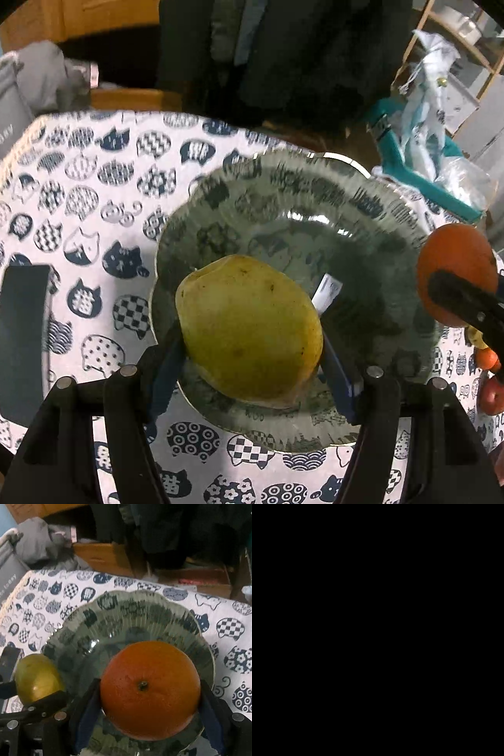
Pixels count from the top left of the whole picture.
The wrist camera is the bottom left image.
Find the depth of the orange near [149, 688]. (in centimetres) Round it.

9 cm.

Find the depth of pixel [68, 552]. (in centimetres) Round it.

78 cm.

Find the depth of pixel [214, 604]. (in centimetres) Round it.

23 cm.

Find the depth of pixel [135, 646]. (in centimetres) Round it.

11 cm.

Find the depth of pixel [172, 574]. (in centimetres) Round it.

66 cm.

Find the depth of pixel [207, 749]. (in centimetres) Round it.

14 cm.

